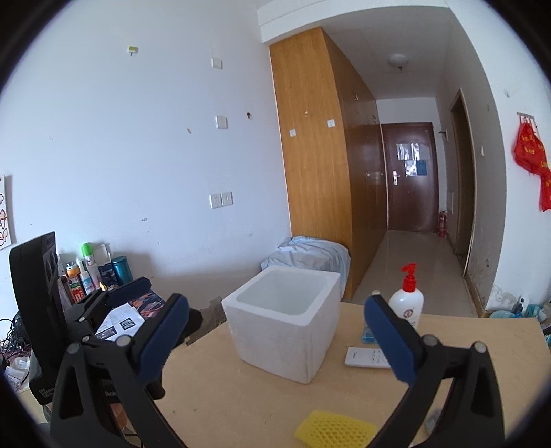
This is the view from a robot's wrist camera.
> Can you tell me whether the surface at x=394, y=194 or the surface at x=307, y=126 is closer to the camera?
The surface at x=307, y=126.
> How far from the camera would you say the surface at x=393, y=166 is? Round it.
3.3 m.
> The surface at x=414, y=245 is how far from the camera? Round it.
2.8 m.
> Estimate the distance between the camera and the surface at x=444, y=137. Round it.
2.4 m.
